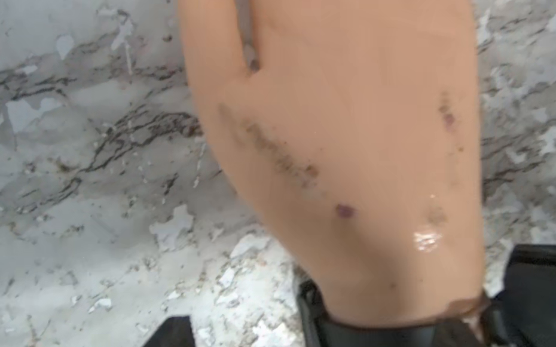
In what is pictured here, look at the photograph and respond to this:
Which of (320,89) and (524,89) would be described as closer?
(320,89)

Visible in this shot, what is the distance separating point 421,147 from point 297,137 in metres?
0.04

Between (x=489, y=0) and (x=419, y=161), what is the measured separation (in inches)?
3.19

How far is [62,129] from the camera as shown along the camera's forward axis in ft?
0.47

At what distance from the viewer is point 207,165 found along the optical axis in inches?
5.89

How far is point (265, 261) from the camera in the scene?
157 mm

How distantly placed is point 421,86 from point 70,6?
119mm

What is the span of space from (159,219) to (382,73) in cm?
9.2

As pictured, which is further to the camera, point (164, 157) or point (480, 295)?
point (164, 157)

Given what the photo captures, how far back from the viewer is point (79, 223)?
0.493 feet

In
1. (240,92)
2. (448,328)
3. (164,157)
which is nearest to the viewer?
(448,328)

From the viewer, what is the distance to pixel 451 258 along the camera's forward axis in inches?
4.50

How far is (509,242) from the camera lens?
0.16m

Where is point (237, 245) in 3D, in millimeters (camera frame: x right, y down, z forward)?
(-14, 24, 156)

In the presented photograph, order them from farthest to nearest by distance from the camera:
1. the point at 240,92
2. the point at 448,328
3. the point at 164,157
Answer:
the point at 164,157, the point at 240,92, the point at 448,328

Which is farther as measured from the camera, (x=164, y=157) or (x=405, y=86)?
(x=164, y=157)

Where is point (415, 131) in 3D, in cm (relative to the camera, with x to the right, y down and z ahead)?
(3.9, -1.2, 11.1)

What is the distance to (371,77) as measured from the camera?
0.11 meters

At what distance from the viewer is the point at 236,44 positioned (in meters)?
0.12

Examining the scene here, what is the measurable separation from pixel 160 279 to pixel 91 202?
0.04 meters

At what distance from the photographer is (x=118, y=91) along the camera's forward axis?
143mm

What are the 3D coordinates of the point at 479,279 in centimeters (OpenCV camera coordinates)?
(5.9, 2.8, 11.9)

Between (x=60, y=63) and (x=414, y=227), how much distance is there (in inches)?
4.96
